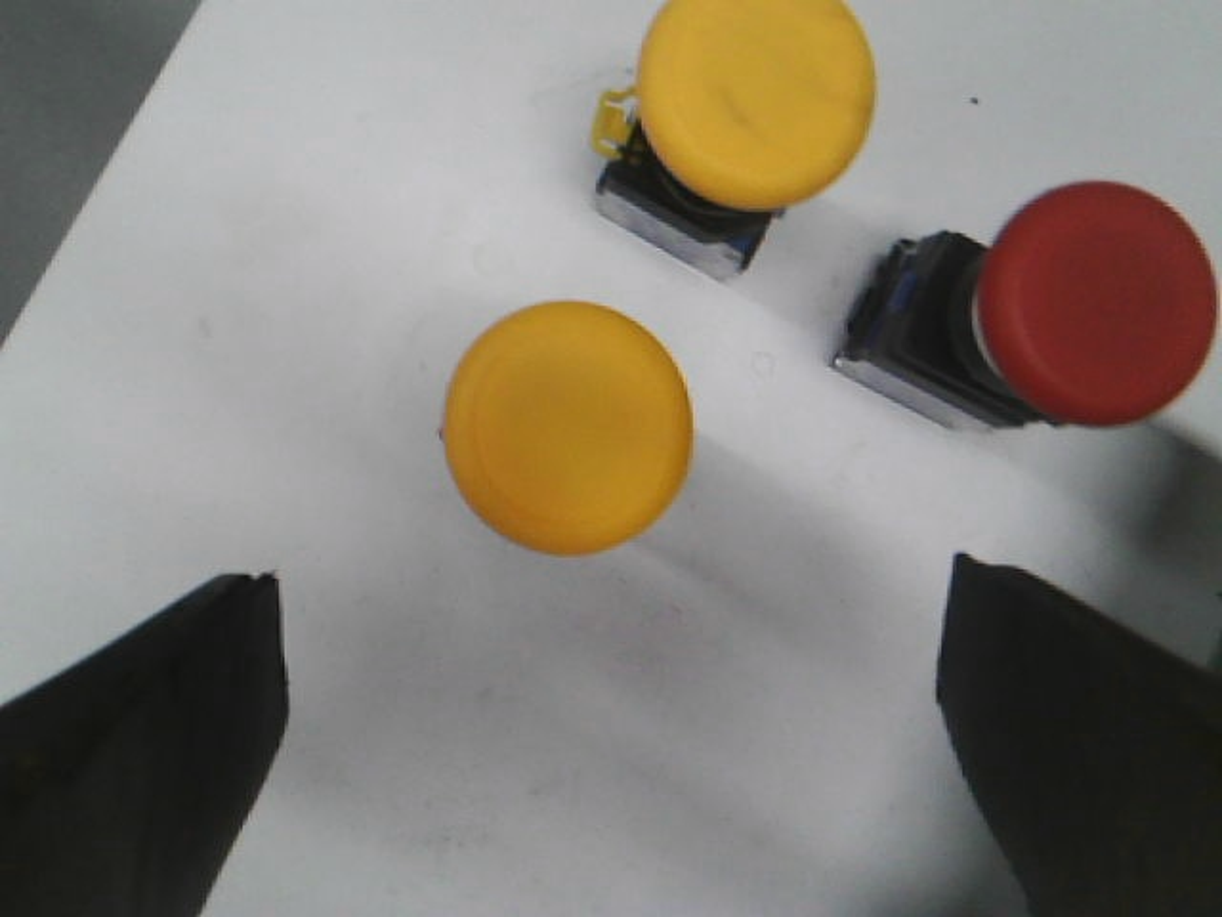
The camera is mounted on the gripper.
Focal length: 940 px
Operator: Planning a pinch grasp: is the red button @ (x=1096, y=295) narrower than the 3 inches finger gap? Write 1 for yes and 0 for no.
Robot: 1
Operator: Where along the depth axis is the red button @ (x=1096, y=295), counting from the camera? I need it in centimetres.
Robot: 14.9 centimetres
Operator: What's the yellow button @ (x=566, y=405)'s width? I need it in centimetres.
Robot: 3.7 centimetres
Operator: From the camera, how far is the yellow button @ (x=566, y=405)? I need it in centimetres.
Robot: 14.1 centimetres
